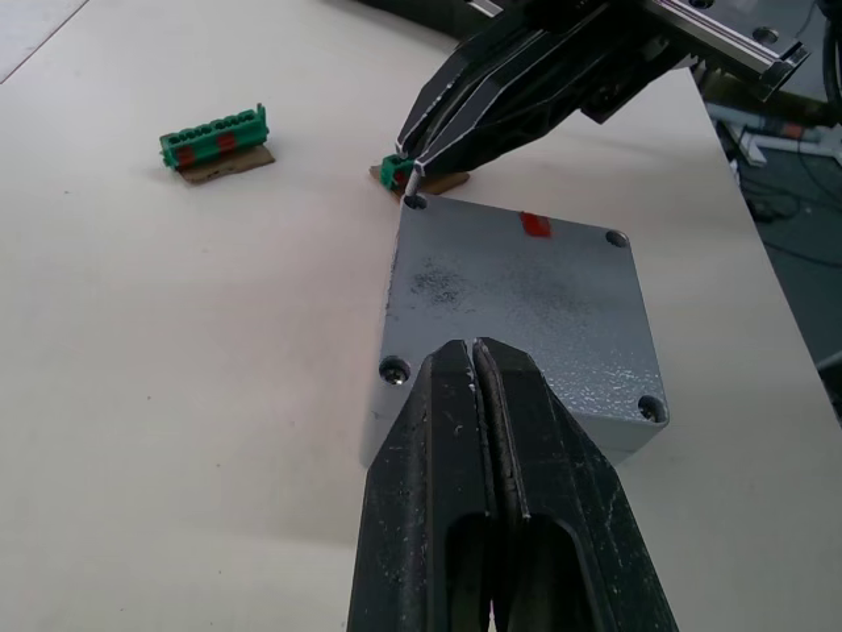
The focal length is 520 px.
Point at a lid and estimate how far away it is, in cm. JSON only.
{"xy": [520, 316], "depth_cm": 14.0}
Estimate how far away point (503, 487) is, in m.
0.06
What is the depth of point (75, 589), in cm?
12.3
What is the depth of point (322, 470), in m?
0.15
